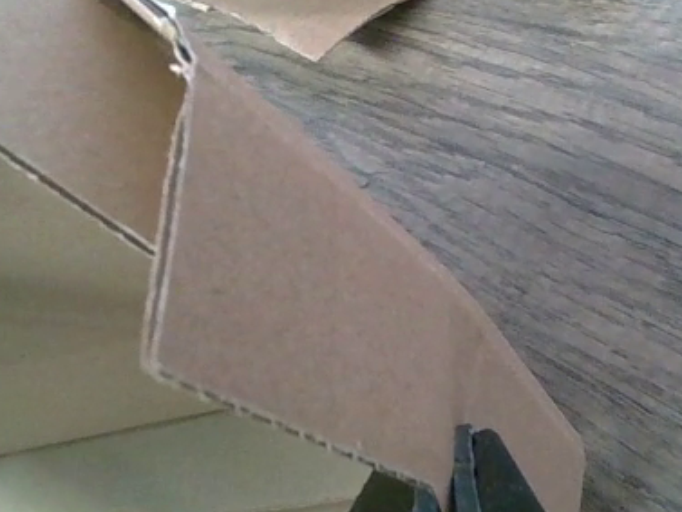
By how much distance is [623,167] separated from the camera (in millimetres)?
187

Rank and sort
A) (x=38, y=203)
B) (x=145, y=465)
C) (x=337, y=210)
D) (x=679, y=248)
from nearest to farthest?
(x=337, y=210), (x=38, y=203), (x=679, y=248), (x=145, y=465)

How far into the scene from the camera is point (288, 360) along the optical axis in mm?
72

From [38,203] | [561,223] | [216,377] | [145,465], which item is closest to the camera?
[216,377]

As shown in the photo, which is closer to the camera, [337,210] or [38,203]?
[337,210]

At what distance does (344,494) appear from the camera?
0.19 metres

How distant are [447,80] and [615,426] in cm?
12.5

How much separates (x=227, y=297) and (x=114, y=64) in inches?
1.25

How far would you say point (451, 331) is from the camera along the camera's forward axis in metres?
0.10

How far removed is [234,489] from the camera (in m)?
0.20

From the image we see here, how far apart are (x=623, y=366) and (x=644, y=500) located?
31mm

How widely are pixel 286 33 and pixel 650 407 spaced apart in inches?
6.58

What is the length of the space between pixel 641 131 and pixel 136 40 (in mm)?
150

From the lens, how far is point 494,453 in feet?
0.27

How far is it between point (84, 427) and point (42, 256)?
0.335 ft

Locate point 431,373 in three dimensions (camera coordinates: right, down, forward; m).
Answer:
(0.012, 0.015, 0.092)

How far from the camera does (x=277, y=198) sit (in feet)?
0.26

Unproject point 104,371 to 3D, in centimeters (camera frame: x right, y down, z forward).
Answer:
(-5.8, 2.8, 18.4)

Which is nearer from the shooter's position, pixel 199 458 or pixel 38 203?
pixel 38 203

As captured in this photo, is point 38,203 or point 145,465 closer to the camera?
point 38,203

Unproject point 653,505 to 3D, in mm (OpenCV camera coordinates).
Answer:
(71, 57, 155)

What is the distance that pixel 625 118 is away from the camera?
192 mm

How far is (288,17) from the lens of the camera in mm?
249
